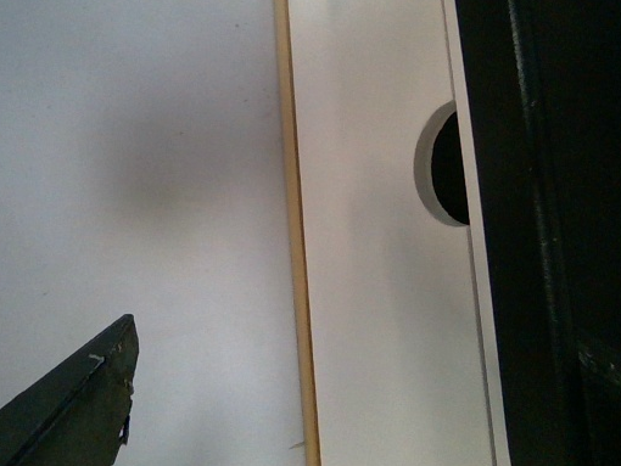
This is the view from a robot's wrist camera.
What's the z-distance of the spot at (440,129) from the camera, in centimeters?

15.1 centimeters.

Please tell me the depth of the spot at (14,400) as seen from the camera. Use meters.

0.074 meters.

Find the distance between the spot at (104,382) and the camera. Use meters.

0.085 meters.

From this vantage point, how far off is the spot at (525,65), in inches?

3.4 inches.

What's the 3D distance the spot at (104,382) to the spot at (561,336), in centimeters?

7.9 centimeters.

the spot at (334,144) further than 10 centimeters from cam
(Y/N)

Y.

